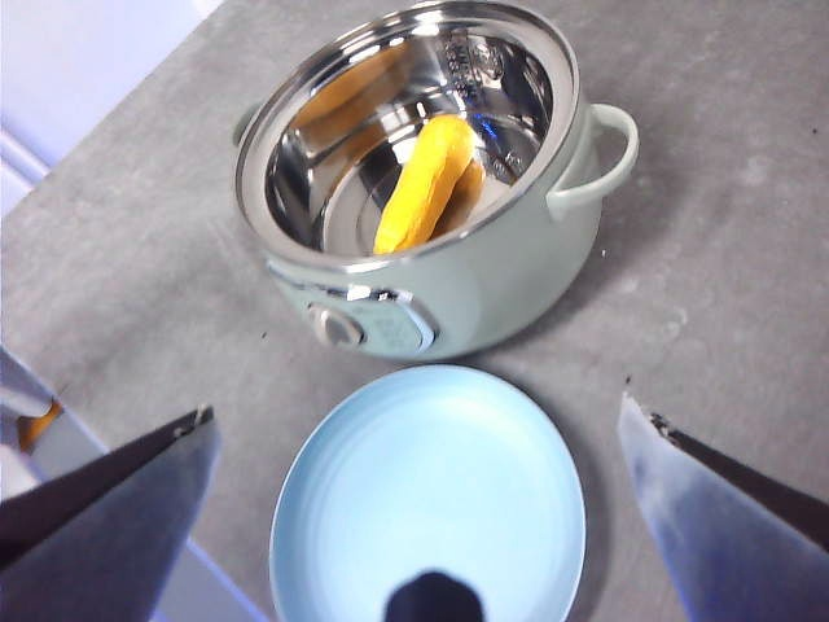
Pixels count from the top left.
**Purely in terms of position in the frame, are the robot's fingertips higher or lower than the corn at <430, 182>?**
lower

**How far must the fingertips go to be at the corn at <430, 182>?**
12.0 inches

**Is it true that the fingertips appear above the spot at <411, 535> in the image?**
yes

